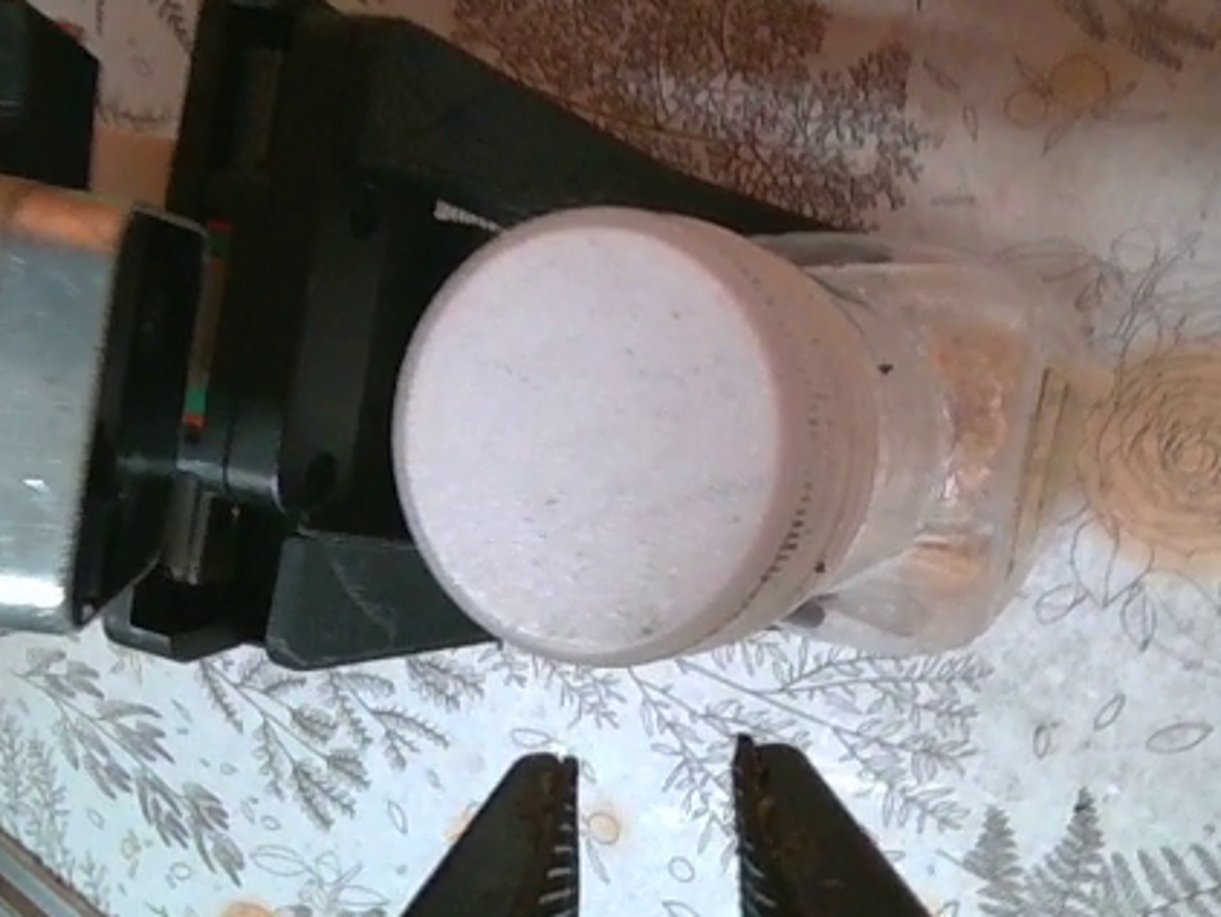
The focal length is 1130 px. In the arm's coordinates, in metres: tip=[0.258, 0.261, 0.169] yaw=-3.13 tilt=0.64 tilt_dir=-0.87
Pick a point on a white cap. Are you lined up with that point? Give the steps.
White cap: at (614, 432)
Spot straight below the gripper: (975, 579)
Gap right in the picture ≈ -0.001 m
Gap up in the picture ≈ 0.032 m
Picture right, in the arm's axes = (cos(yaw), sin(yaw)) = (cos(-3.13), sin(-3.13)) = (-1.000, -0.012)
Picture up, in the arm's axes = (-sin(yaw), cos(yaw)) = (0.012, -1.000)
Move = gap right · picture right + gap up · picture up = -0.001 · (-1.000, -0.012) + 0.032 · (0.012, -1.000) = (0.001, -0.032) m
Goal = tip + move = (0.258, 0.261) + (0.001, -0.032) = (0.259, 0.229) m
Length of the move = √(0.001² + (-0.032)²) = 0.032 m
Lined up (within 0.02 m)? 0.032 ≥ 0.02, so no
